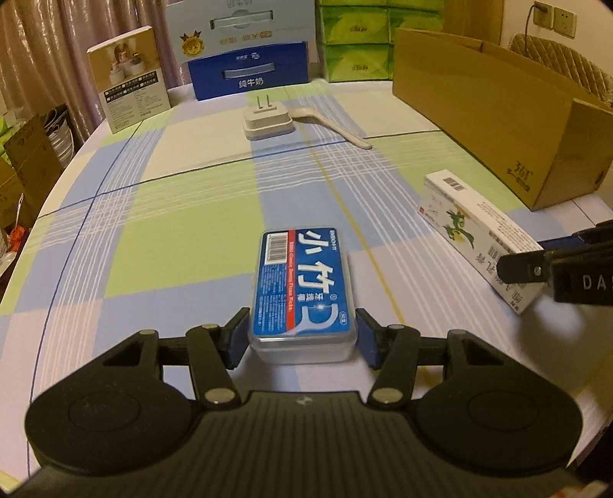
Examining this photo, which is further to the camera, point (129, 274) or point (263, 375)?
point (129, 274)

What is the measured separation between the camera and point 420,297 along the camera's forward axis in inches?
6.98

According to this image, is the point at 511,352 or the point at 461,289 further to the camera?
the point at 461,289

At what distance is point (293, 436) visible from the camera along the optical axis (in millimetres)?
48

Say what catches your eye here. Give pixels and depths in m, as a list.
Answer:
- floss case [302,287]: 0.144 m
- plug [267,122]: 0.333 m

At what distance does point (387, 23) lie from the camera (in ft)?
1.35

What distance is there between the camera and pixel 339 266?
0.503 feet

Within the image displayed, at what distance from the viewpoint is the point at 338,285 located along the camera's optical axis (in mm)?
144

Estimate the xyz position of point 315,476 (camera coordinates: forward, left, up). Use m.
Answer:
(0.038, -0.002, -0.041)

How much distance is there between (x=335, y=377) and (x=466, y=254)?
13.3 centimetres

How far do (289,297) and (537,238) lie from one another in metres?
0.24

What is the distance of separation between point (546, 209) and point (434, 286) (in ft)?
0.63

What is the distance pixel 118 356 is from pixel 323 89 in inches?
20.43

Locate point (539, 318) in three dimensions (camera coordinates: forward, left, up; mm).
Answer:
(151, -172, -54)

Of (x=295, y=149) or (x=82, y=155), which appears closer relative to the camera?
(x=295, y=149)

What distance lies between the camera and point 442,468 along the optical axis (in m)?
0.04

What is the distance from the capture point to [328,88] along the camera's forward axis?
1.547ft

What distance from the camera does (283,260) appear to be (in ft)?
0.52
